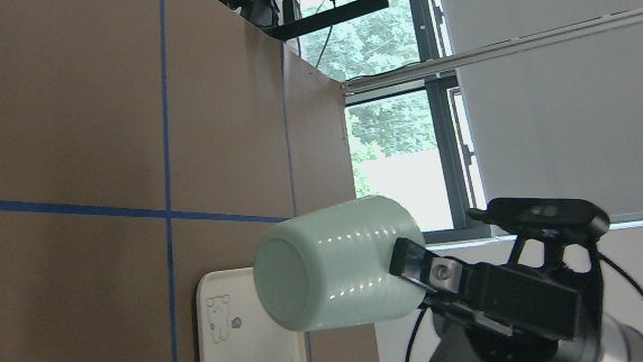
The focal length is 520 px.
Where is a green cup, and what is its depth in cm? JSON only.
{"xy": [323, 278], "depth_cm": 30.0}
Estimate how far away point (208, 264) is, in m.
0.78
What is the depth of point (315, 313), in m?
0.30
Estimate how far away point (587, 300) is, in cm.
37.3
